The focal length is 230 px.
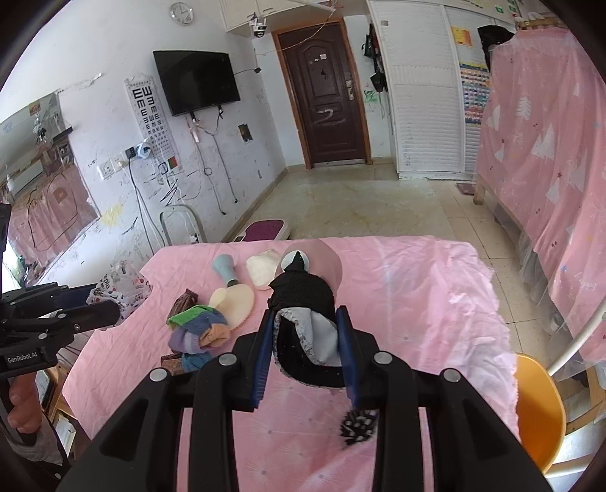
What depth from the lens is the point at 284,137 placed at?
2.79m

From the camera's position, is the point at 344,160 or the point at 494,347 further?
the point at 344,160

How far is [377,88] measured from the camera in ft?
5.73

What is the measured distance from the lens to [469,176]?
1935 mm

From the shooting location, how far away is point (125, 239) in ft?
3.17

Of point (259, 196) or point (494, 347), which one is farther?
point (259, 196)

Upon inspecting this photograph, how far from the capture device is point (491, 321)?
172 millimetres

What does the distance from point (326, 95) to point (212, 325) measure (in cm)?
301.3

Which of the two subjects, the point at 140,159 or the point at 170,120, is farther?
the point at 170,120

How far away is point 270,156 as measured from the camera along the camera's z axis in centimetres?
262.9

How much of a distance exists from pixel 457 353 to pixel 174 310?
1.051 ft

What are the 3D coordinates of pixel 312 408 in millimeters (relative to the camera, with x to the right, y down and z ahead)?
(7, 118, 155)

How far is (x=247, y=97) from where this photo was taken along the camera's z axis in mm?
2006

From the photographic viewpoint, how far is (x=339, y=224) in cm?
178.4

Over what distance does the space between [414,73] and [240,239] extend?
2.19 metres

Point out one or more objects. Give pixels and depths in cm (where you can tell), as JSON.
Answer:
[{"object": "small black-and-white spotted scrap", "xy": [358, 422], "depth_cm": 14.0}, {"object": "orange chair", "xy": [538, 409]}]

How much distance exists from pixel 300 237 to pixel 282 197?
0.83 m

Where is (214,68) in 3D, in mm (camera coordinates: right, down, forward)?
(-759, -1604, 1366)
